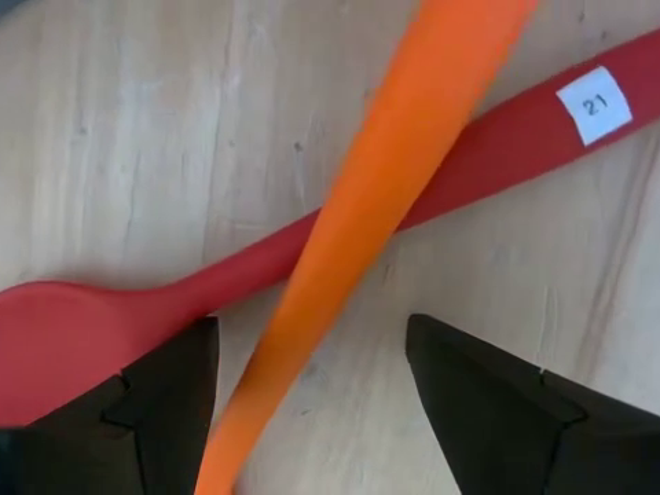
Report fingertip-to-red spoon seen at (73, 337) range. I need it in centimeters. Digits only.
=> 5.8
